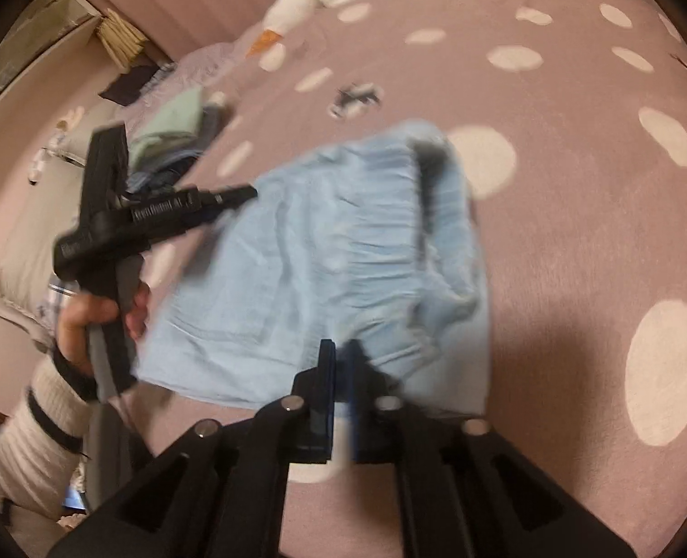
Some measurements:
| nearest pick (the spot at pixel [355, 473], the spot at pixel [272, 270]) | the spot at pixel [355, 473] |
| the spot at pixel [153, 179] depth (from camera) | 17.7 inches |
| distance the spot at pixel [272, 270] to the spot at pixel [444, 56] | 12.9 inches |
